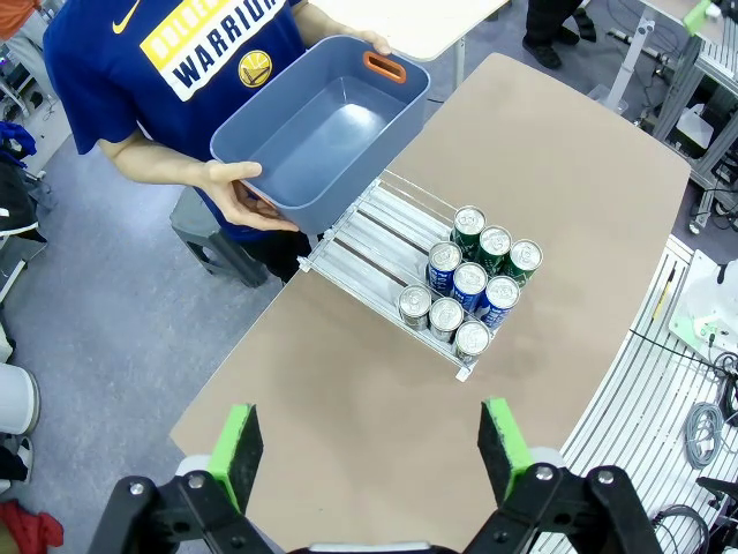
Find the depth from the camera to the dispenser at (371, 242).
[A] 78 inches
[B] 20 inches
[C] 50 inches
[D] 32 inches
D
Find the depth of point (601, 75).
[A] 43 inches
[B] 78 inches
B
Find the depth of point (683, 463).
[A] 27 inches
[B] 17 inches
A
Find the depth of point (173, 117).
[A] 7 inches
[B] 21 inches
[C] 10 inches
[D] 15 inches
B
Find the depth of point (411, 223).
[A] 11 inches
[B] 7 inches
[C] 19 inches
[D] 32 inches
D
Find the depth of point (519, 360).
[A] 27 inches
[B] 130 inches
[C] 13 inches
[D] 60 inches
A
